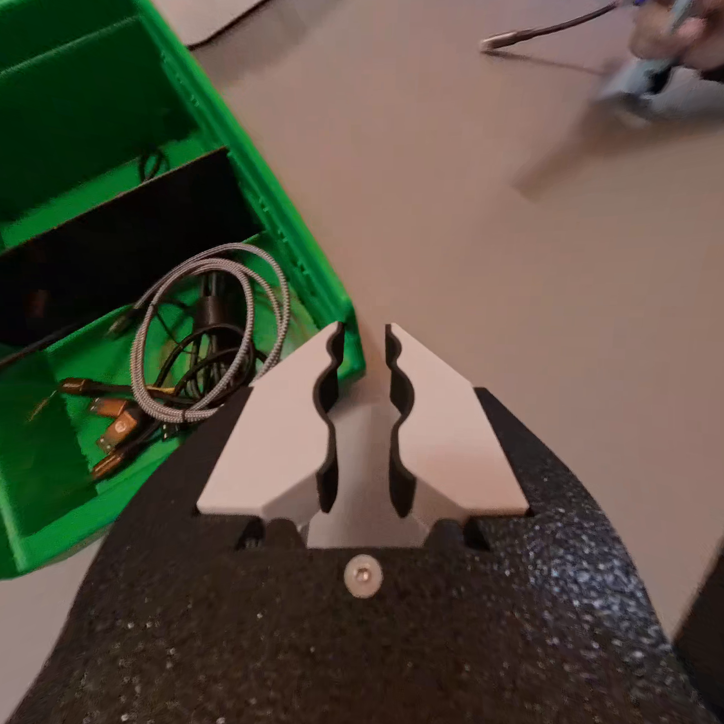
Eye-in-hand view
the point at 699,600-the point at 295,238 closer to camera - The point at 295,238.
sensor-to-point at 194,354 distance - 9 inches.
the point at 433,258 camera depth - 10 inches.
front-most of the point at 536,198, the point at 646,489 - The point at 646,489.
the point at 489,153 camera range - 11 inches.
